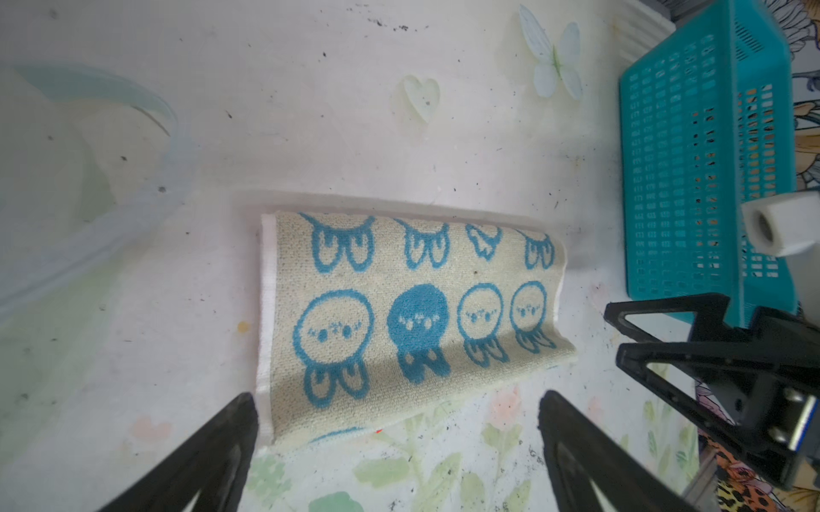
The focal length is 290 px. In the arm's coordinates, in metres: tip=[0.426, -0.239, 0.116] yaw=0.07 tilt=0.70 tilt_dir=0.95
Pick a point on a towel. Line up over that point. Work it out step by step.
Towel: pixel (408, 312)
Where the gripper would land: (326, 345)
Error right in the image ≈ 0.056 m
Error up in the image ≈ 0.014 m
Image right, in the arm's axes = (cos(yaw), sin(yaw)) = (cos(0.07), sin(0.07)) = (0.998, 0.070)
Image up, in the arm's axes = (-sin(yaw), cos(yaw)) = (-0.070, 0.998)
Move = error right × image right + error up × image up = 0.056 × (0.998, 0.070) + 0.014 × (-0.070, 0.998) = (0.055, 0.018) m
Goal = tip + move = (0.426, -0.239) + (0.055, 0.018) = (0.481, -0.221) m
Length of the move = √(0.055² + 0.018²) = 0.058 m
Lined up to begin with (within 0.02 m)? 0.058 ≥ 0.02, so no
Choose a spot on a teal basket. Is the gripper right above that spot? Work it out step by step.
Teal basket: pixel (707, 125)
Where the gripper would land: (326, 345)
Error right in the image ≈ 0.358 m
Error up in the image ≈ 0.171 m
Image right, in the arm's axes = (cos(yaw), sin(yaw)) = (cos(0.07), sin(0.07)) = (0.998, 0.070)
Image up, in the arm's axes = (-sin(yaw), cos(yaw)) = (-0.070, 0.998)
Move = error right × image right + error up × image up = 0.358 × (0.998, 0.070) + 0.171 × (-0.070, 0.998) = (0.345, 0.196) m
Goal = tip + move = (0.426, -0.239) + (0.345, 0.196) = (0.771, -0.043) m
Length of the move = √(0.345² + 0.196²) = 0.397 m
Lined up (within 0.02 m)? 0.397 ≥ 0.02, so no
